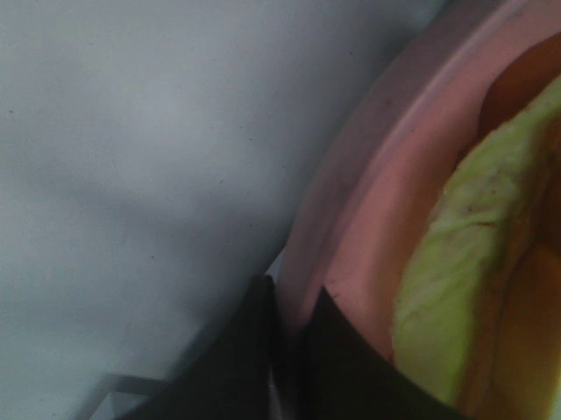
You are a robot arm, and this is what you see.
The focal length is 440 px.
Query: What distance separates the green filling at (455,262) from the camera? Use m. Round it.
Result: Its depth is about 0.11 m.
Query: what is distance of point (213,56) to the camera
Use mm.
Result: That's 194 mm.
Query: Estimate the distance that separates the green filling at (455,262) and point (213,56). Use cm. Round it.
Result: I'd say 13 cm.
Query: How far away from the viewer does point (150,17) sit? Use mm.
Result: Depth: 179 mm.
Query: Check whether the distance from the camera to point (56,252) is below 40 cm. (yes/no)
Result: yes
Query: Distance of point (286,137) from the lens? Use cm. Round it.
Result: It's 22 cm away.
